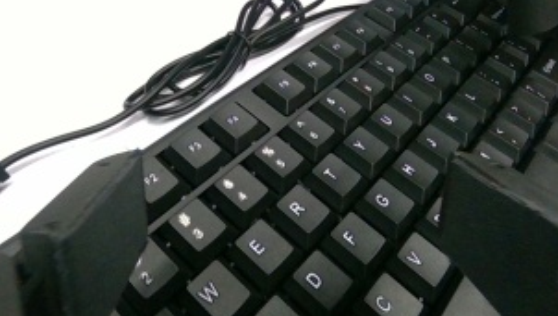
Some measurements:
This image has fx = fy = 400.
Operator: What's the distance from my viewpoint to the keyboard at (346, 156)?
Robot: 150 millimetres
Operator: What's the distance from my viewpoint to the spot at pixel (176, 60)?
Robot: 188 millimetres
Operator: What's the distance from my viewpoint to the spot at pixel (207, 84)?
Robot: 176 millimetres
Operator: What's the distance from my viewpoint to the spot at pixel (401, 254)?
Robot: 129 millimetres
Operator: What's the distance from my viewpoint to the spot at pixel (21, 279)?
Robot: 59 millimetres
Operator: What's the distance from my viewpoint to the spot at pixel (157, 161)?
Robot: 133 millimetres
